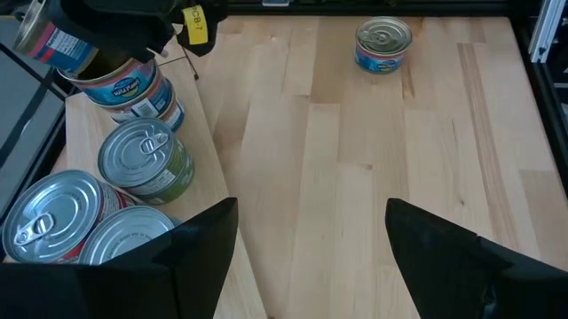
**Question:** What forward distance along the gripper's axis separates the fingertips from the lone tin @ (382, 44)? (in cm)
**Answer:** 36.9 centimetres

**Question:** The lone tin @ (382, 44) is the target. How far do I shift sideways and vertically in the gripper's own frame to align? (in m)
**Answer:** right 0.134 metres and up 0.075 metres

